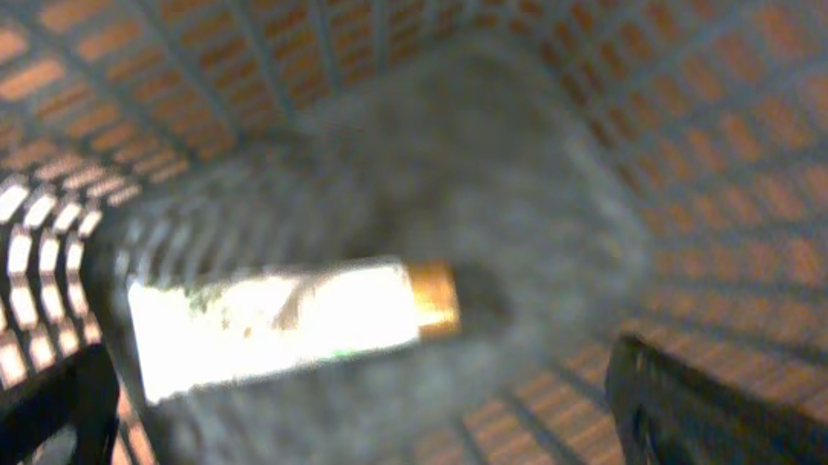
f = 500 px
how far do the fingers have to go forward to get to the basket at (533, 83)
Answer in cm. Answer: That'd be 29.2 cm.
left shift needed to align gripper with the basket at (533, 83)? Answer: No
